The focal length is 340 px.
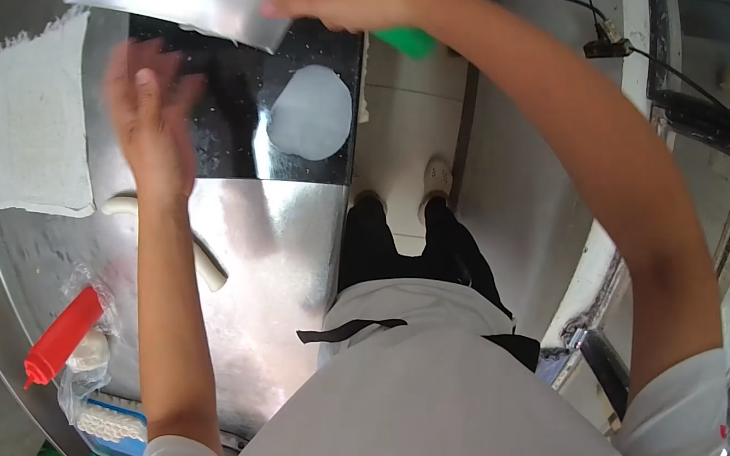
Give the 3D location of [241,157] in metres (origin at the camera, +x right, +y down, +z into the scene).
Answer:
(-0.158, -0.096, 0.413)

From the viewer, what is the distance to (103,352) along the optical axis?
19.99 inches

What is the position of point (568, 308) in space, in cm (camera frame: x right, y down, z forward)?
(43.1, 14.8, 59.4)

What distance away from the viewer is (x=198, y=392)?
0.894 feet

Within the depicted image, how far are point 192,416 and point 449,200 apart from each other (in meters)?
1.172

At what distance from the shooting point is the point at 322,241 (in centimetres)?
50.2

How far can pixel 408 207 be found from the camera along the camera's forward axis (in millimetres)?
1356

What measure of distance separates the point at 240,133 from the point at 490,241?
0.807 meters

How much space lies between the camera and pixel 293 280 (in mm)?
518

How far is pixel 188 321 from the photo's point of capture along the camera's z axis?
27.0 cm

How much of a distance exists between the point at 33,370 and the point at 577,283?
3.279 ft

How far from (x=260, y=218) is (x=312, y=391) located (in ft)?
0.917

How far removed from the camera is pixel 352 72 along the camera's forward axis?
0.382 meters

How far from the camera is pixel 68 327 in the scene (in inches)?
15.56

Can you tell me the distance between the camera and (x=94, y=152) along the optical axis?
1.305 ft

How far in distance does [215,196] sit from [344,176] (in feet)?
0.606

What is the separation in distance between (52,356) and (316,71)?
597mm

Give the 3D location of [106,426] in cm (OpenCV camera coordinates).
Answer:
(-66.8, 50.4, 56.5)
